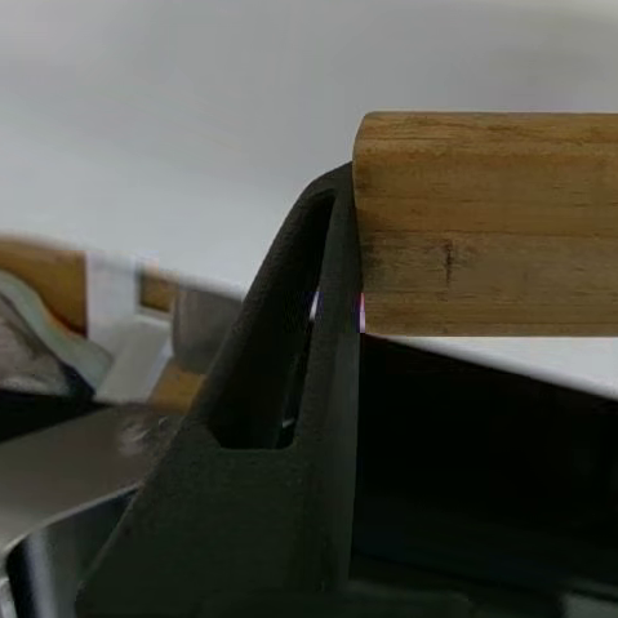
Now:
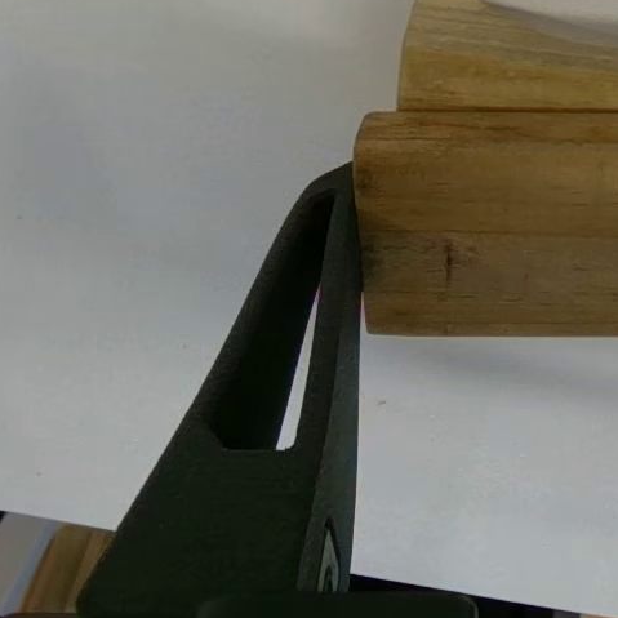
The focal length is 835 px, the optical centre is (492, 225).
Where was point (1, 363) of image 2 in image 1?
[145, 106]
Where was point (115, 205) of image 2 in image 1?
out of view
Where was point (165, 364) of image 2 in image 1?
[295, 113]
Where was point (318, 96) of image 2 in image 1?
out of view
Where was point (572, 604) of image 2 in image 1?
out of view
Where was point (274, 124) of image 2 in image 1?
out of view
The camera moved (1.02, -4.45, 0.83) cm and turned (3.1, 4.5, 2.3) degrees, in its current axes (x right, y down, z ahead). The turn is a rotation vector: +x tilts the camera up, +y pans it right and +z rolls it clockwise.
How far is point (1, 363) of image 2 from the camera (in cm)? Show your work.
In image 1: (145, 106)
Lens distortion: small
With the camera's turn undone = (145, 106) rotated by (-3.1, -4.5, -2.3) degrees = (64, 164)
Parallax in y = 164 − 363 = -199 px
Pixels from centre = 164 − 225 = -61 px
Depth = (focal length × move down − pixels from centre × move ahead) / parallax = (835 × (-4.45) − (-61) × 0.83) / (-199) = (-3715.75 − (-50.63)) / (-199) = -3665.12 / (-199) = 18.4 cm
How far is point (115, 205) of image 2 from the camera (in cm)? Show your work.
In image 1: out of view, so can't triangulate
Estimated depth ≈ 16.8 cm
